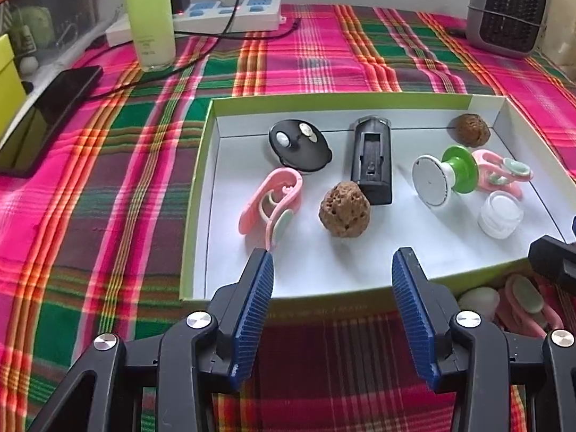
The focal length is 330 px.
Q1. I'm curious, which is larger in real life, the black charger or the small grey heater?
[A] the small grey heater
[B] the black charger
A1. A

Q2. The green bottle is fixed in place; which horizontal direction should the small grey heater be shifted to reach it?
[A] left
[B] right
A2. A

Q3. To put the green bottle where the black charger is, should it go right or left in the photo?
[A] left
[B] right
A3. B

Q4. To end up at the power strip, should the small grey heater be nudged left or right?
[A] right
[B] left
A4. B

